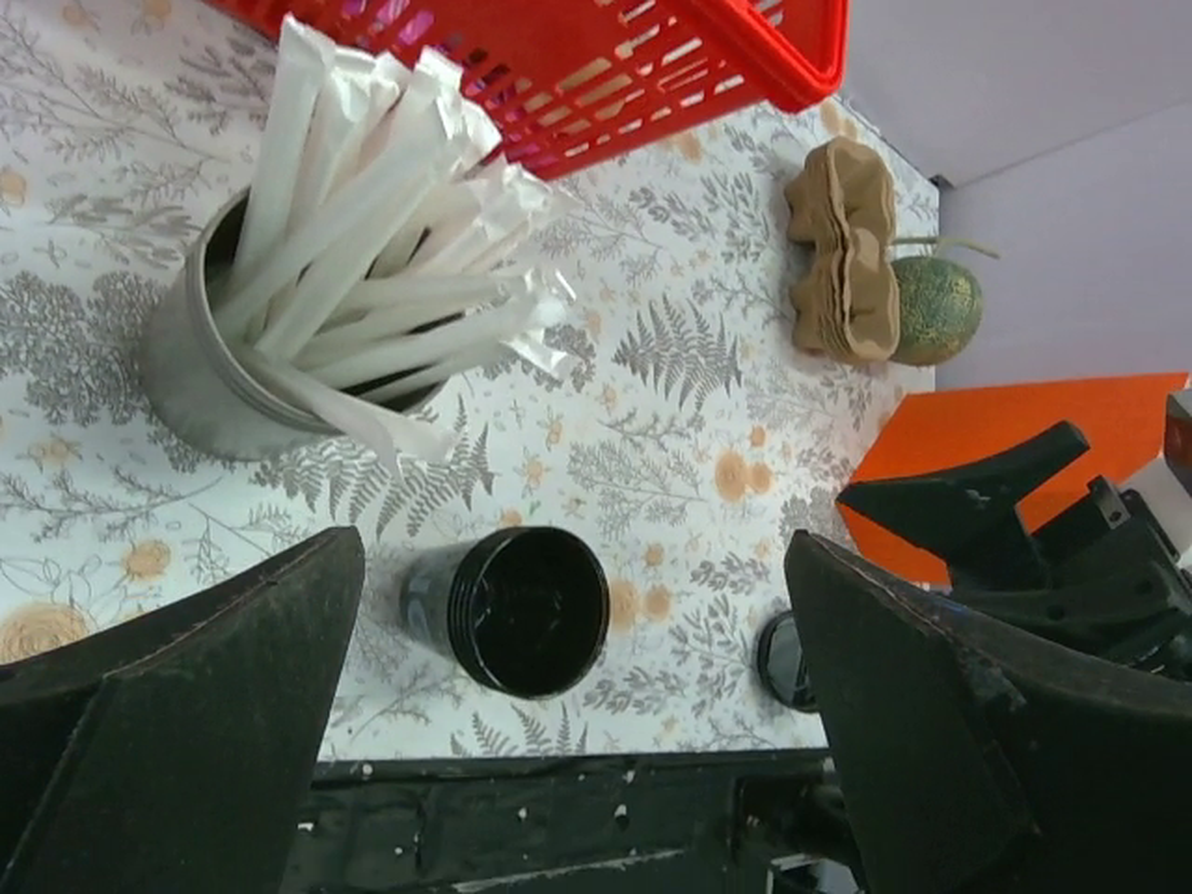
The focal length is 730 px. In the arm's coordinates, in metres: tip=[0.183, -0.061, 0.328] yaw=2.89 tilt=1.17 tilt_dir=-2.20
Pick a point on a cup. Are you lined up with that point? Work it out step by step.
Cup: at (511, 604)
Where the gripper would land, going straight down: (202, 554)
Offset right in the image ≈ 0.161 m
Offset up in the image ≈ -0.028 m
Image right, in the arm's axes = (cos(yaw), sin(yaw)) = (cos(2.89), sin(2.89)) = (-0.969, 0.249)
Image up, in the arm's axes = (-sin(yaw), cos(yaw)) = (-0.249, -0.969)
Move = offset right · image right + offset up · image up = 0.161 · (-0.969, 0.249) + (-0.028) · (-0.249, -0.969) = (-0.149, 0.067) m
New position = tip + move = (0.183, -0.061) + (-0.149, 0.067) = (0.034, 0.006) m
Length of the move = √((-0.149)² + 0.067²) = 0.163 m
Lined up (within 0.02 m)? 0.163 ≥ 0.02, so no
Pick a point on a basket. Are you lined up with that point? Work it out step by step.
Basket: at (582, 82)
Where the gripper would land, going straight down: (202, 554)
Offset right in the image ≈ 0.141 m
Offset up in the image ≈ 0.261 m
Image right, in the arm's axes = (cos(yaw), sin(yaw)) = (cos(2.89), sin(2.89)) = (-0.969, 0.249)
Image up, in the arm's axes = (-sin(yaw), cos(yaw)) = (-0.249, -0.969)
Move = offset right · image right + offset up · image up = 0.141 · (-0.969, 0.249) + 0.261 · (-0.249, -0.969) = (-0.202, -0.218) m
New position = tip + move = (0.183, -0.061) + (-0.202, -0.218) = (-0.019, -0.279) m
Length of the move = √((-0.202)² + (-0.218)²) = 0.297 m
Lined up (within 0.02 m)? 0.297 ≥ 0.02, so no
